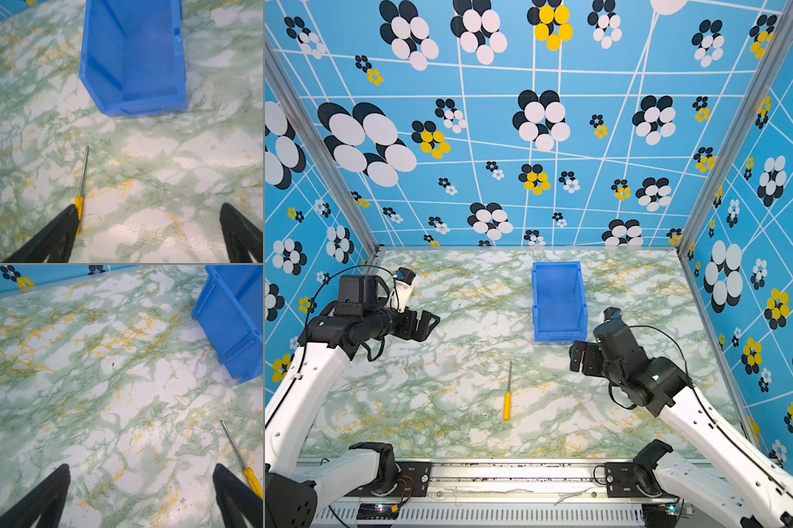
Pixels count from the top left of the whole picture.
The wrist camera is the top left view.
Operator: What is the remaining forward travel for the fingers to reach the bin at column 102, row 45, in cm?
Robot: approximately 24.6 centimetres
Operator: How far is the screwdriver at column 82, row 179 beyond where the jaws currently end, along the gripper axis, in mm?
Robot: approximately 164 millimetres
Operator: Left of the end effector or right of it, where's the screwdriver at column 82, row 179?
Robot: left
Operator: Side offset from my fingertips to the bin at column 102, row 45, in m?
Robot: left 0.077 metres
